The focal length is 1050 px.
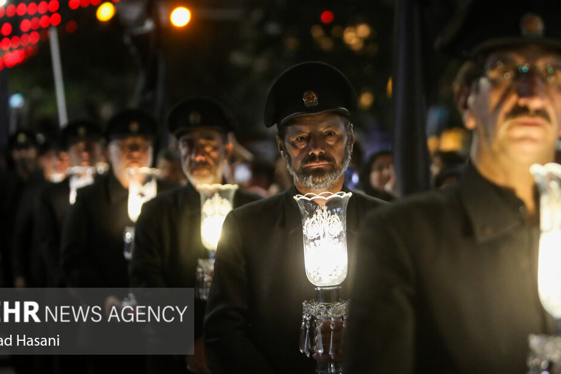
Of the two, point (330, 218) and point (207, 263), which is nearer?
point (330, 218)

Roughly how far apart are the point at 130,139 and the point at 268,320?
4366 millimetres

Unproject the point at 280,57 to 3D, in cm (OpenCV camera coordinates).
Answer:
(1, -420, 3409)

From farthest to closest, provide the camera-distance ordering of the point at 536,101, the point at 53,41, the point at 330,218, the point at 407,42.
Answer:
the point at 53,41
the point at 407,42
the point at 330,218
the point at 536,101

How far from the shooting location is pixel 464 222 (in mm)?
2906

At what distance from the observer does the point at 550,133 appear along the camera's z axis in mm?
2815

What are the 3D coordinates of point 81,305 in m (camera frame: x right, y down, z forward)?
(-1.64, 0.98, 8.71)

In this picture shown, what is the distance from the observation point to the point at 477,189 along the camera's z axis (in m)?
2.93

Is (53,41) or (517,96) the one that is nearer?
(517,96)

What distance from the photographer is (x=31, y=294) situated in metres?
12.2

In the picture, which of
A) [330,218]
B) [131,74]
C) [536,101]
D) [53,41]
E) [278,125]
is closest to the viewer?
[536,101]

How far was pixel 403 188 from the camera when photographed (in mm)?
6852

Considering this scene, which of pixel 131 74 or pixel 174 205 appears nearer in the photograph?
pixel 174 205

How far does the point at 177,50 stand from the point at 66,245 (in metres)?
27.6

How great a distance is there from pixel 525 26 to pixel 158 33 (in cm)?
1078

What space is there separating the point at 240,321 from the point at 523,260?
204 cm

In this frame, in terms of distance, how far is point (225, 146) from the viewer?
23.9 feet

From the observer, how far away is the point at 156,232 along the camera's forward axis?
692 centimetres

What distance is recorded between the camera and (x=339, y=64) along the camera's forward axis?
107 feet

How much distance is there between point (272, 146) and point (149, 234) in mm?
23471

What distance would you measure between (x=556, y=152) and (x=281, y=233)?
3.05m

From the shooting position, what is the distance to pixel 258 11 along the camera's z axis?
36210mm

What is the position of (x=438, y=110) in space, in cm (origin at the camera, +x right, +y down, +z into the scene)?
(500, -244, 3316)
